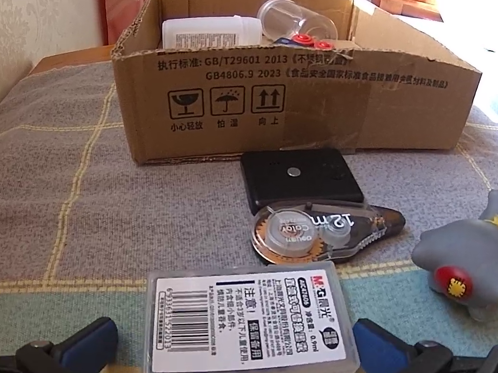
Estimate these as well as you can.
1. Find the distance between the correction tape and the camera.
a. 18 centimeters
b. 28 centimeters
a.
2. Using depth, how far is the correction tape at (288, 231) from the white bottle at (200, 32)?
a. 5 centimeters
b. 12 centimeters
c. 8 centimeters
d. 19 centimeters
d.
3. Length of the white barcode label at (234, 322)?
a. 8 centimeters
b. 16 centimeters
a.
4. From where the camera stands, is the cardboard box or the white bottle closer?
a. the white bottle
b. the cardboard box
b.
